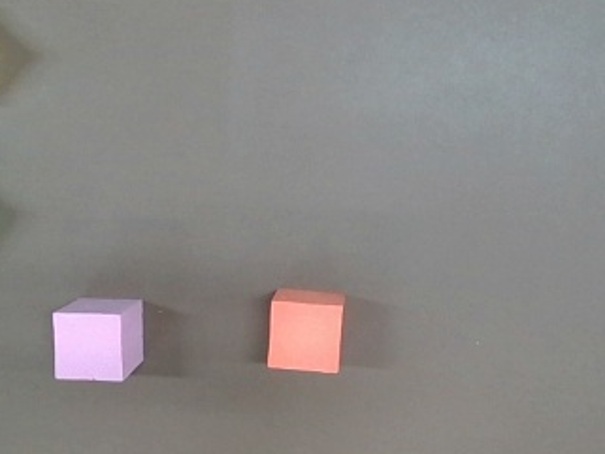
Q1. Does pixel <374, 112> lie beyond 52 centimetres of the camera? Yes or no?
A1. Yes.

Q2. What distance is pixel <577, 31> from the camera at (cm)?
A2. I'd estimate 63.5 centimetres.

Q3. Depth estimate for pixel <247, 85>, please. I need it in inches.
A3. I'd estimate 26.1 inches.

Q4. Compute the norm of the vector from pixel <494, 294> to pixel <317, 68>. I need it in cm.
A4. I'd say 26.1 centimetres.

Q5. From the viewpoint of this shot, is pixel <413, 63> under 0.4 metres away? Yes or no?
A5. No.

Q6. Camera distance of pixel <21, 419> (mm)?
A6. I'd say 715 millimetres.

